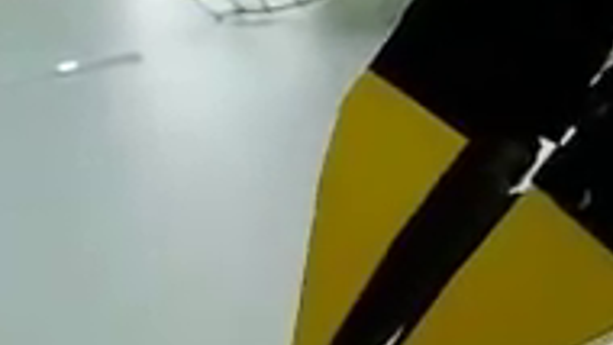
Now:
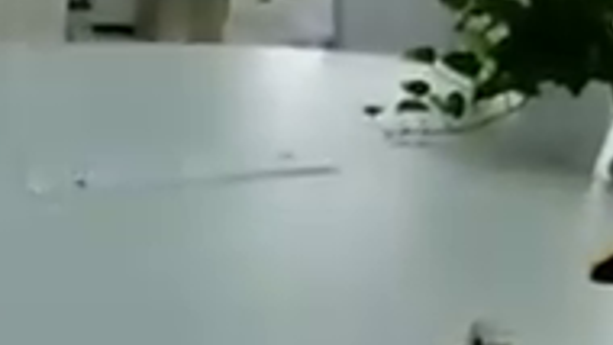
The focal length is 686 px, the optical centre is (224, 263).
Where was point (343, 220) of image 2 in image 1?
[131, 108]
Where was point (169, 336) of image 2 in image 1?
out of view
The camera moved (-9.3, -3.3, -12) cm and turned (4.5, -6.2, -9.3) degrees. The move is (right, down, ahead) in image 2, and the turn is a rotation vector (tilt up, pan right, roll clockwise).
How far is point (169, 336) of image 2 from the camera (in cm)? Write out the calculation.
Match in image 1: out of view, so can't triangulate
Depth: about 35.8 cm
